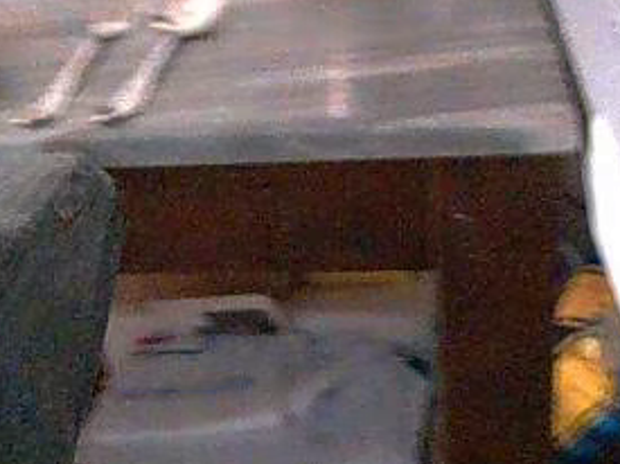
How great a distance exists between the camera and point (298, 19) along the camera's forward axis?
551mm

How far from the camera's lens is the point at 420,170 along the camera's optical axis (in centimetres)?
41.9

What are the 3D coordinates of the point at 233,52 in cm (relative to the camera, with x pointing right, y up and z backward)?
(-4.2, 9.9, -50.6)

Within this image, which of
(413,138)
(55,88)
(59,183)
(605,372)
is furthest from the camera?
(605,372)

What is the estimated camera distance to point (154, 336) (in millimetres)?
1058

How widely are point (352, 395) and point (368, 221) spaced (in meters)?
0.528

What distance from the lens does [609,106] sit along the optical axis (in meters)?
0.395

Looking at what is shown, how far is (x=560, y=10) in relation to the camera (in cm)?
53.8

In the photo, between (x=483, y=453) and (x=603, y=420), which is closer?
(x=483, y=453)

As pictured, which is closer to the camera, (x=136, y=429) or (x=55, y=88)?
(x=55, y=88)

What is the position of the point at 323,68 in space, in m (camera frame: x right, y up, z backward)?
(0.007, 0.084, -0.470)

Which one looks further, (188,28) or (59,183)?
(188,28)

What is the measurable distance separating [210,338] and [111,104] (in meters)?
0.612

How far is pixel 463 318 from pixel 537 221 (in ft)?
0.239

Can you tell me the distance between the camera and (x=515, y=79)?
0.430 m

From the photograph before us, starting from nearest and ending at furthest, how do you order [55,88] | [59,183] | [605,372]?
[59,183]
[55,88]
[605,372]

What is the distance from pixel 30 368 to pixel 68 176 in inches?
0.83

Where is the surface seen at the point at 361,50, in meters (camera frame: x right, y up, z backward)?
(0.028, 0.097, -0.490)

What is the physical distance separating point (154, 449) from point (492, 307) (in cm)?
54.0

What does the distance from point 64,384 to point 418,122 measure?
329 millimetres

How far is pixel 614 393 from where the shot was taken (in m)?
0.816

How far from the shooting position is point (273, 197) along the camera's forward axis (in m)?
0.442

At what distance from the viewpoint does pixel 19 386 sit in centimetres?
7.6
